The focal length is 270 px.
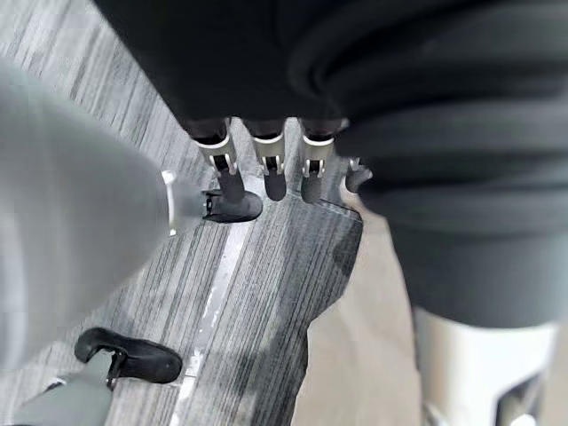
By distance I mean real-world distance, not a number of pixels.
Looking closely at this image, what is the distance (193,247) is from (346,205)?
342 millimetres

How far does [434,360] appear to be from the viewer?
0.073 m

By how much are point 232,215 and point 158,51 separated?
0.481 m

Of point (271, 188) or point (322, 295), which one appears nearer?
point (271, 188)

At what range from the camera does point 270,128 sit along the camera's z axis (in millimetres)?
127

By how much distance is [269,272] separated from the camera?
1.919 ft

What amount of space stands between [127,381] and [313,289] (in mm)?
422

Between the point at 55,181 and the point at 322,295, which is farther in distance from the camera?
the point at 322,295

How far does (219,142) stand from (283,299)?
0.515 meters

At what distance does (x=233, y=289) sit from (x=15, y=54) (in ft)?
2.046

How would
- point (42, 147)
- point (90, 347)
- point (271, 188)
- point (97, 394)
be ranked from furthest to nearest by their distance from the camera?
point (90, 347) → point (97, 394) → point (271, 188) → point (42, 147)

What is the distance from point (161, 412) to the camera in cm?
55.9

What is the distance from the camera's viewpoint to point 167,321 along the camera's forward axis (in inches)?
21.78

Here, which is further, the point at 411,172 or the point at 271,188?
the point at 271,188

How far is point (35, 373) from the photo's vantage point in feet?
1.707

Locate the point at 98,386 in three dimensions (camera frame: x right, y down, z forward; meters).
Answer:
(-0.297, 0.254, 0.415)

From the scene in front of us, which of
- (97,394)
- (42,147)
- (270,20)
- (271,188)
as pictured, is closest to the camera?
(270,20)

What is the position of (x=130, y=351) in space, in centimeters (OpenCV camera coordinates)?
(-31.0, 24.8, 51.9)

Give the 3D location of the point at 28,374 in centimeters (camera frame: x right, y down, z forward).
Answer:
(-51.2, 29.7, 51.9)

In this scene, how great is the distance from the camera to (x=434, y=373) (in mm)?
74

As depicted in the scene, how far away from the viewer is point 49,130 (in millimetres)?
118

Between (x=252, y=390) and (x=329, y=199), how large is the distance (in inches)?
17.73

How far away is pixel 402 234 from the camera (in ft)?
0.228
